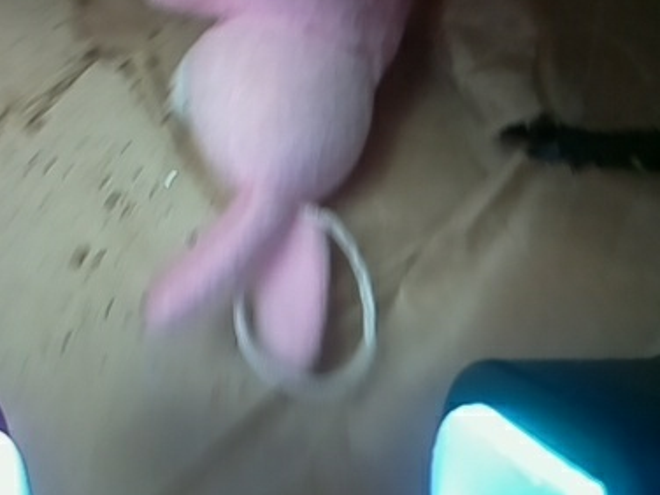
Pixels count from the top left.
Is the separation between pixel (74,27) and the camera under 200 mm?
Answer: yep
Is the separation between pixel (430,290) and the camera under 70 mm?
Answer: nope
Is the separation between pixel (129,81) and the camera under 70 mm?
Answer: nope
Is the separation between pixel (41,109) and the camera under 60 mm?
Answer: nope
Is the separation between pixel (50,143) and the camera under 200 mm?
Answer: yep
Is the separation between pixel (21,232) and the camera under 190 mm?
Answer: yep
